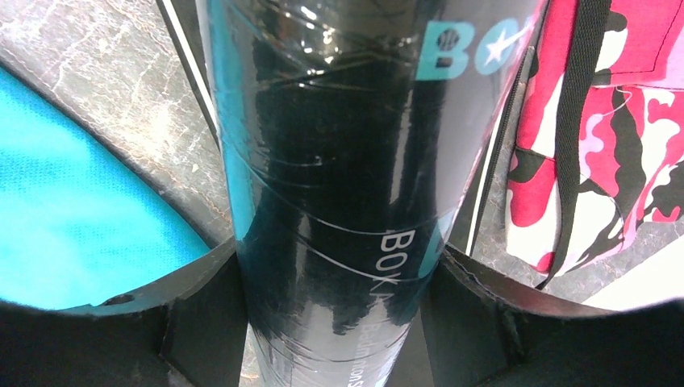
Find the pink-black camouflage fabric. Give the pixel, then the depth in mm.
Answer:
[612,121], 250 mm

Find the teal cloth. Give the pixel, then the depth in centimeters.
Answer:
(72, 217), 17.4 centimeters

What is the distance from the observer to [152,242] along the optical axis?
0.631ft

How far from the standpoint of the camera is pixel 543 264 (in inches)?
10.79

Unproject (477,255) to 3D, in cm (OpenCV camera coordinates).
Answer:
(12.4, 5.4, 31.3)

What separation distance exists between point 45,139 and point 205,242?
3.86 inches

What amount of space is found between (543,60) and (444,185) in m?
0.209

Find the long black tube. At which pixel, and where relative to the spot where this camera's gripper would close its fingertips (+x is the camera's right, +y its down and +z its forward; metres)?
(338,145), offset (0.001, -0.026, -0.085)

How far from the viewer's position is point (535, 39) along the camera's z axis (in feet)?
0.756

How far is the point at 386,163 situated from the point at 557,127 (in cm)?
23.3

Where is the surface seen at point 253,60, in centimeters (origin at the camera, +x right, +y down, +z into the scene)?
(-1.5, -2.4, 6.1)

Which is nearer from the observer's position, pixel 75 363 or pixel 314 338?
pixel 75 363

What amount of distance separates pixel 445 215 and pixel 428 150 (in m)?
0.024

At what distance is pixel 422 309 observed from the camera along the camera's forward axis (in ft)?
0.421

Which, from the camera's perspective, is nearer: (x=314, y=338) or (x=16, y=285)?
(x=314, y=338)

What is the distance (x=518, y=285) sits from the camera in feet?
0.282

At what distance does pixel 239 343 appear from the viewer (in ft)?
0.370

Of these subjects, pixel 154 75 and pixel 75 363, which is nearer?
pixel 75 363

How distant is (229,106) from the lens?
0.235 ft

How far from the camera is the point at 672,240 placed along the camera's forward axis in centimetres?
41.6
